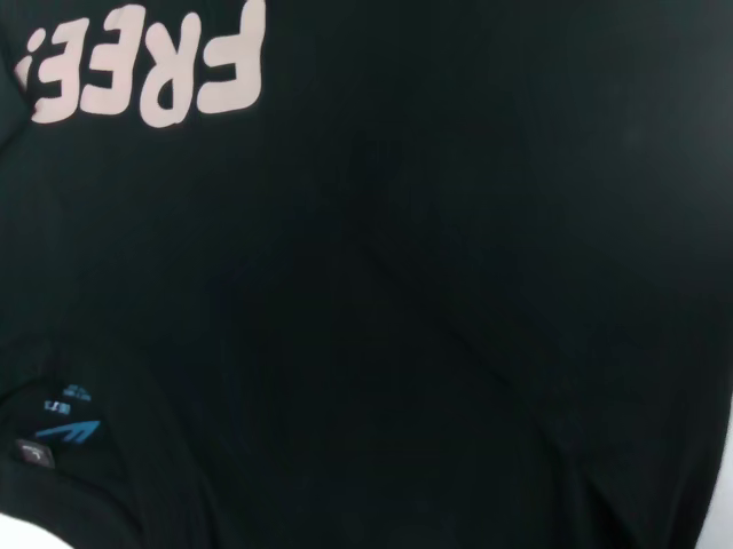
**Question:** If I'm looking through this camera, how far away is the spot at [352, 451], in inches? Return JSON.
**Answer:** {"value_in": 9.3}

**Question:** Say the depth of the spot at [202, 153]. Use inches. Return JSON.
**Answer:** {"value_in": 11.7}

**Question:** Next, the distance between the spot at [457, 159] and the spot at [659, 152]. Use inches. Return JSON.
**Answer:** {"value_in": 2.5}

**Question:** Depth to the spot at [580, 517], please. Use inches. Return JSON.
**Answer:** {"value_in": 7.9}

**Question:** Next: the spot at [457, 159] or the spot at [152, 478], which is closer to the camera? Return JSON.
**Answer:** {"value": "spot at [457, 159]"}

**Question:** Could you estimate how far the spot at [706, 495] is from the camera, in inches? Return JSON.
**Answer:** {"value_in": 7.6}

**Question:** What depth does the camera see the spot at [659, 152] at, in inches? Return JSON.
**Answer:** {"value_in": 8.1}

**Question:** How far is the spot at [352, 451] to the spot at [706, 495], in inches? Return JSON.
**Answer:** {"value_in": 4.3}

